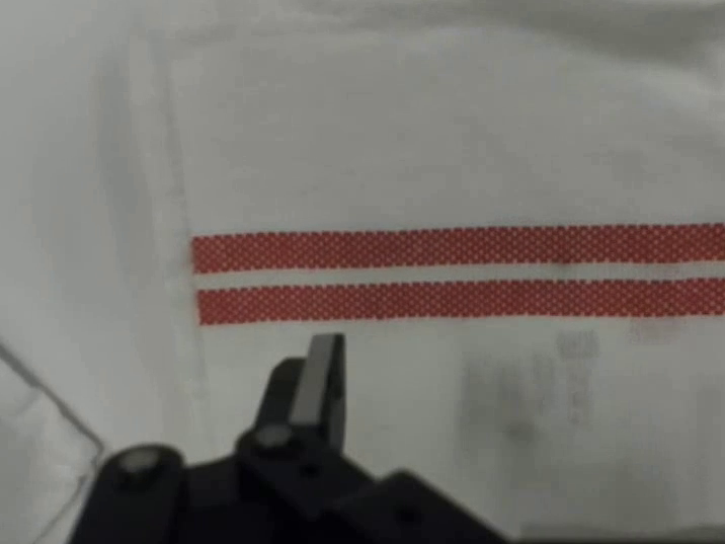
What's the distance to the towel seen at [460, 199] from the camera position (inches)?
8.1in
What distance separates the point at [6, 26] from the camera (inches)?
8.3in
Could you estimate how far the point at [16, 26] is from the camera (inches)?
8.3in
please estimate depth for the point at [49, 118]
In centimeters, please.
21.6cm
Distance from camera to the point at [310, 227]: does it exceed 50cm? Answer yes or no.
No
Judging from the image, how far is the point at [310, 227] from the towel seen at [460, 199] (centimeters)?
4.3cm
